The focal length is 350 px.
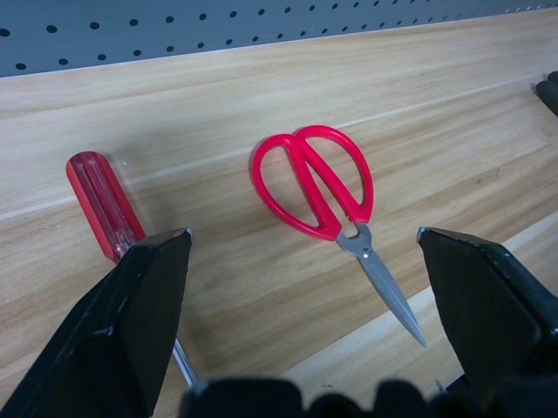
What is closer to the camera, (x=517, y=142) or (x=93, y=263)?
(x=93, y=263)

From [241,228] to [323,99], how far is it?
0.136m

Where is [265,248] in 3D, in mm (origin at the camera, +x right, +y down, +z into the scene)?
(-8, 24, 214)

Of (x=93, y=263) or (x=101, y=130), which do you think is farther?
(x=101, y=130)

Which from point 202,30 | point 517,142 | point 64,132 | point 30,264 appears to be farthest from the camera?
point 517,142

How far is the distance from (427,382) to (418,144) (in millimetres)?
181

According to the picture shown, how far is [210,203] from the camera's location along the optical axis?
21.7cm

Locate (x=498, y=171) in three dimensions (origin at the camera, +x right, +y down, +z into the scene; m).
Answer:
(0.193, -0.034, 0.299)

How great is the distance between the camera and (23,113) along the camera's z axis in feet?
0.694

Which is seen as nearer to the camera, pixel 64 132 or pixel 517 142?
pixel 64 132

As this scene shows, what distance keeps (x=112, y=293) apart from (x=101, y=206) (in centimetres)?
13.4

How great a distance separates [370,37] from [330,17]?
0.053m

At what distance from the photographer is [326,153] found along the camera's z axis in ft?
0.849

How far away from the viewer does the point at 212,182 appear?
0.734ft

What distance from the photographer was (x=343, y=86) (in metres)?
0.295

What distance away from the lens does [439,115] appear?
31.1 centimetres

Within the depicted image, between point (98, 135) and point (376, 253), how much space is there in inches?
7.71

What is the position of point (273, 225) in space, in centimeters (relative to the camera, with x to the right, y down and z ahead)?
(-0.4, 1.0, 22.3)

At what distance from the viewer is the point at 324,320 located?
20.5cm

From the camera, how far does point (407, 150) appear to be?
11.08 inches

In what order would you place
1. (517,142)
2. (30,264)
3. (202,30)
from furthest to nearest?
(517,142) > (202,30) > (30,264)

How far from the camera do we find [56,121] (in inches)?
8.45

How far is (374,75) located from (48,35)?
0.252 meters
